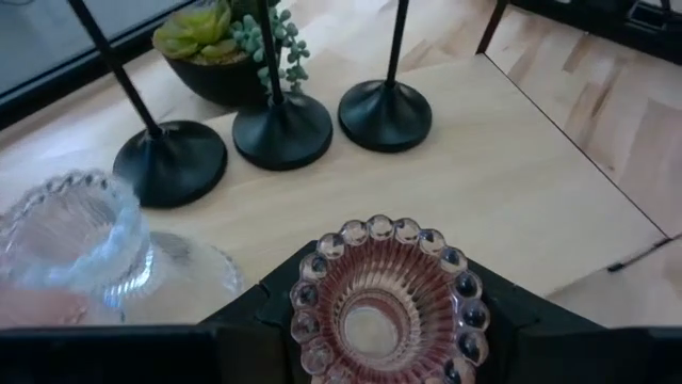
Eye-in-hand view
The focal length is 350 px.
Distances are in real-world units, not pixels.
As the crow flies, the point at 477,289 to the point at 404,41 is 15in.
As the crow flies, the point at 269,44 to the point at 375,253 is 6in.
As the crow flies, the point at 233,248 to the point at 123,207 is 4in.
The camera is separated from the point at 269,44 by 7in.
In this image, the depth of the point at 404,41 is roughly 16in.
